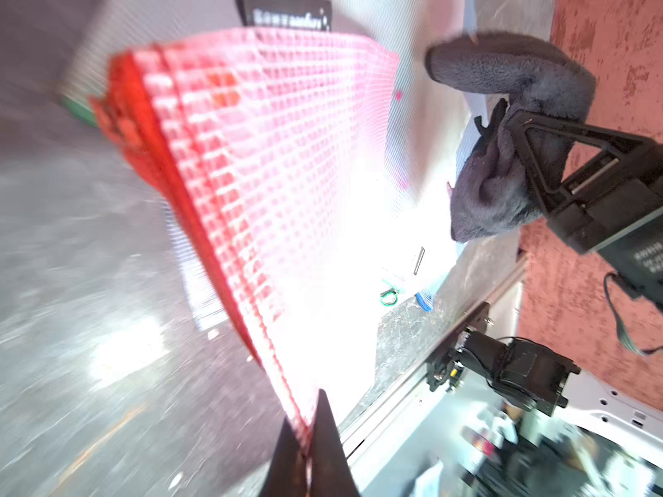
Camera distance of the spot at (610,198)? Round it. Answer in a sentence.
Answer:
The camera sees the spot at (610,198) at a depth of 19 cm.
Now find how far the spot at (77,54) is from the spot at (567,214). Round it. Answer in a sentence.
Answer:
distance from the spot at (567,214) to the spot at (77,54) is roughly 31 cm
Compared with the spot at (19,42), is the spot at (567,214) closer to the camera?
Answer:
no
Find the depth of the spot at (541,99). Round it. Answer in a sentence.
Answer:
The depth of the spot at (541,99) is 22 cm.
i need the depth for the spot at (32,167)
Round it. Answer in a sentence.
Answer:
In camera coordinates, the spot at (32,167) has a depth of 12 cm.
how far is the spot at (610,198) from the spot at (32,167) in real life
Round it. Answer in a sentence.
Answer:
The spot at (32,167) and the spot at (610,198) are 33 cm apart.
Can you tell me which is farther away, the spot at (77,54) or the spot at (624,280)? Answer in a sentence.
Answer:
Comparing the spot at (77,54) with the spot at (624,280), the object at greater depth is the spot at (624,280).
